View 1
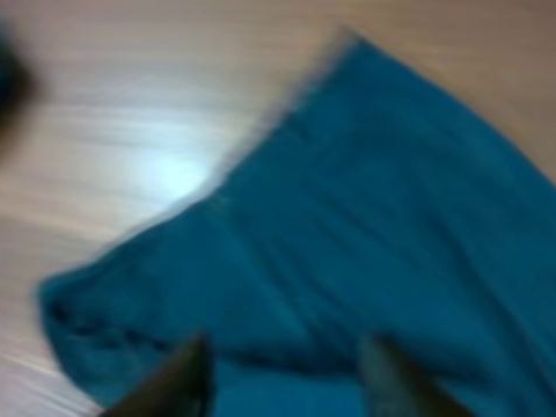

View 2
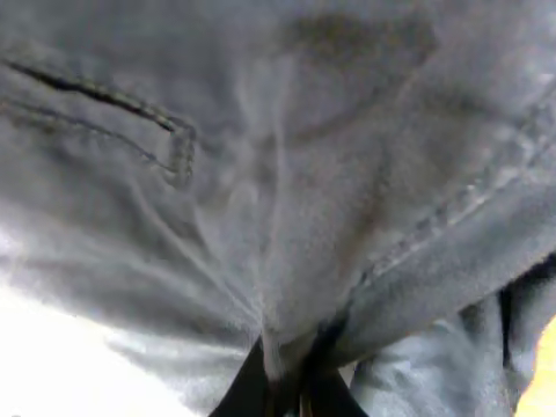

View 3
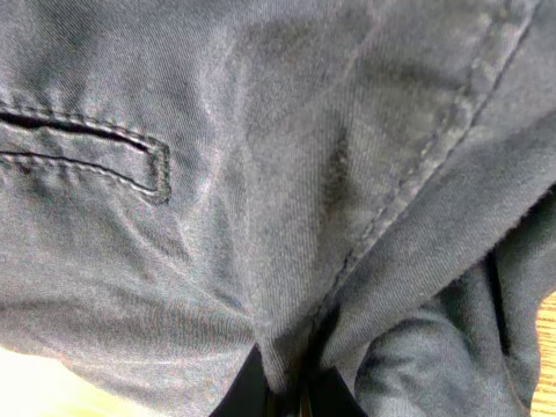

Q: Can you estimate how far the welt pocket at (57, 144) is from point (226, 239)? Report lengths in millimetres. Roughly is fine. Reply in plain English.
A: Around 66 mm, point to point.
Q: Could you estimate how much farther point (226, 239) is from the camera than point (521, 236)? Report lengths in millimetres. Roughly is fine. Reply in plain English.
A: Point (226, 239) is 23 mm farther back.
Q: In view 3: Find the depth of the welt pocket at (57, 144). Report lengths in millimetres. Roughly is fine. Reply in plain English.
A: 128 mm from the camera.
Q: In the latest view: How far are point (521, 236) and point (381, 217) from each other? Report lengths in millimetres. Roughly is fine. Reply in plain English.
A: roughly 39 mm
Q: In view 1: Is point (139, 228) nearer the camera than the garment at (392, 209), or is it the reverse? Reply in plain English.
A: The garment at (392, 209) is nearer the lens.
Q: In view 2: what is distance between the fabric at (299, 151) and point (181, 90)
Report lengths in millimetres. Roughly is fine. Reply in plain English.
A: My estimate is 43 mm.
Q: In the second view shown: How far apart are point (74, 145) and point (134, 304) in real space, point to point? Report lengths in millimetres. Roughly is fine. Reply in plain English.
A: Roughly 62 mm.
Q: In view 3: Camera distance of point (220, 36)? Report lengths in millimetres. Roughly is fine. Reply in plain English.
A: I'd estimate 97 mm.
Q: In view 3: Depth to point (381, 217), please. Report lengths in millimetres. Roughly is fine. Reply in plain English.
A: The depth is 93 mm.
